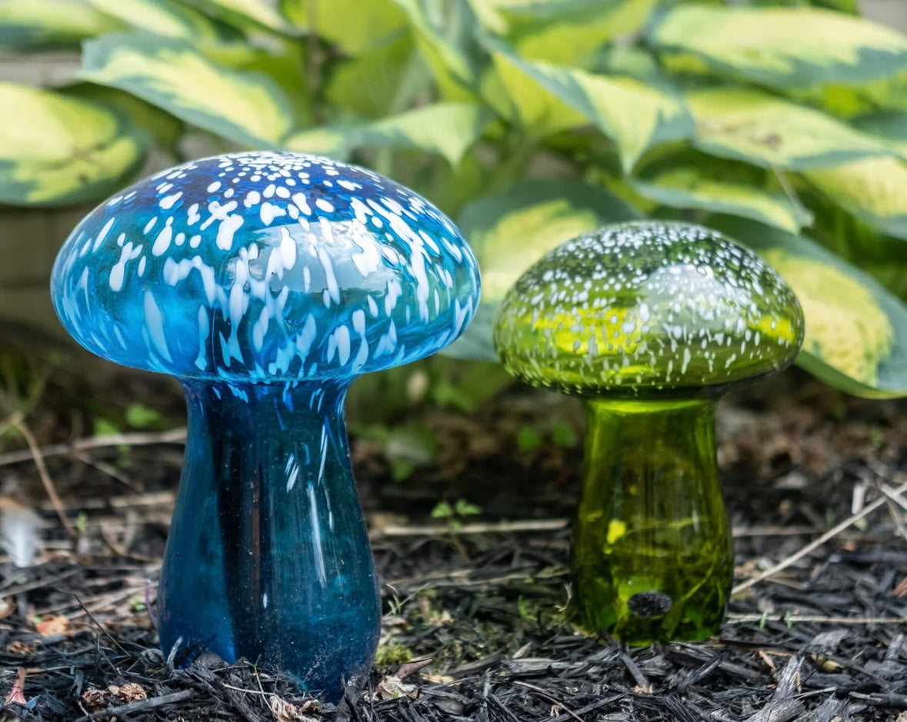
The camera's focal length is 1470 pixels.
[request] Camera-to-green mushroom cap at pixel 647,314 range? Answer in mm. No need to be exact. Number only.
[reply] 643
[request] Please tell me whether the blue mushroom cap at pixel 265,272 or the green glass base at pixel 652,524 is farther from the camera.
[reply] green glass base
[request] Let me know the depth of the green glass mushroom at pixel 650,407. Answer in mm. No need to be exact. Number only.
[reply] 680
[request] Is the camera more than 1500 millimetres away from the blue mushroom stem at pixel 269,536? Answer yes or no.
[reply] no
